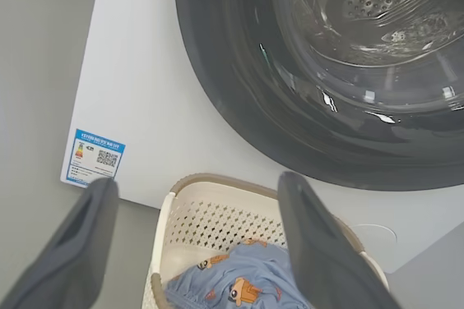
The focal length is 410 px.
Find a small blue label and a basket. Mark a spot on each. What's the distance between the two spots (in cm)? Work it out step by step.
Small blue label: at (95, 163), depth ≈ 52.7 cm
Basket: at (219, 212), depth ≈ 56.3 cm
Difference across the image ≈ 17.7 cm
Depth difference = 56.3 − 52.7 = 3.6 cm
Total distance = √(difference across the image² + depth difference²) = √(17.7² + 3.6²) = 18.1 cm
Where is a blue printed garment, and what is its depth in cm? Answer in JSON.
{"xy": [237, 292], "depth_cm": 46.7}
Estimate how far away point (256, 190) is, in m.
0.547
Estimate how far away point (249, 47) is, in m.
0.386
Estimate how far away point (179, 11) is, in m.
0.368
